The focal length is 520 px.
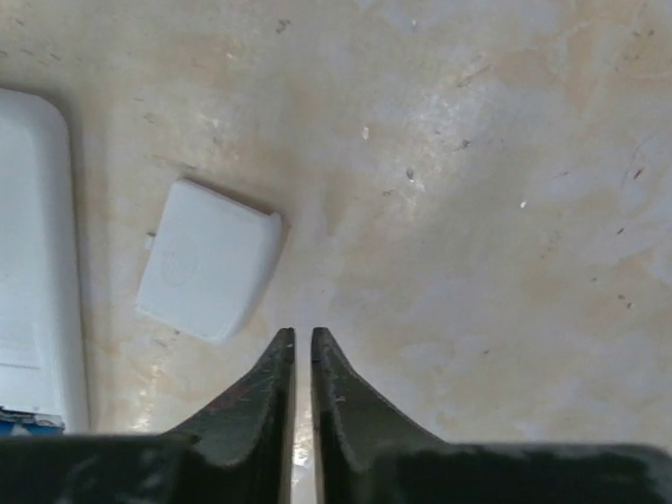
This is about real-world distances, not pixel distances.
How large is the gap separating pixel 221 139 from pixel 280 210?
0.089 feet

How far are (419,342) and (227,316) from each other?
0.067 meters

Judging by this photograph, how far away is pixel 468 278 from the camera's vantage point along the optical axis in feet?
0.559

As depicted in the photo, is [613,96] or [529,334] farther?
[529,334]

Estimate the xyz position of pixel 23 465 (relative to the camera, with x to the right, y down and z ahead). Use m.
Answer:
(-0.020, 0.013, 0.031)

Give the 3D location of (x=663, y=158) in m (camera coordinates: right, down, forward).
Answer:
(0.097, -0.028, 0.156)

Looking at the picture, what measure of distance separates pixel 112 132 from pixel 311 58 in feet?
0.198

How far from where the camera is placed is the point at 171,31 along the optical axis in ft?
0.444

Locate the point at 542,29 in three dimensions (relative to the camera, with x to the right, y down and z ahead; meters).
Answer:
(0.055, -0.059, 0.139)

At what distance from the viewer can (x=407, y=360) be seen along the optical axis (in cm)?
18.4

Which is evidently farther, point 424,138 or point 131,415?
point 131,415

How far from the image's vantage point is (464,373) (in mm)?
187

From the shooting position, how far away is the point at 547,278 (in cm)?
17.2

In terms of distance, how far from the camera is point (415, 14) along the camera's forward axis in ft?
0.447

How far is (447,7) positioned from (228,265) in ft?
0.315

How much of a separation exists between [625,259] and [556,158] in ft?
0.146

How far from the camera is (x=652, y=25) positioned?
0.140m

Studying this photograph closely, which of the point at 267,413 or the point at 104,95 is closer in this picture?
the point at 267,413

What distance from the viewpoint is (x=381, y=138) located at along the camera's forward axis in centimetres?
15.0

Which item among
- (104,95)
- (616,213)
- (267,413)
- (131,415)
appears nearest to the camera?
(267,413)

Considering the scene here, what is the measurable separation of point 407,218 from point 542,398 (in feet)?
0.301

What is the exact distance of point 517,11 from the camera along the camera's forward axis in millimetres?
137

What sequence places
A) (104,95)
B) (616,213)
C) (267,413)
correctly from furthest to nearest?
(616,213) → (104,95) → (267,413)
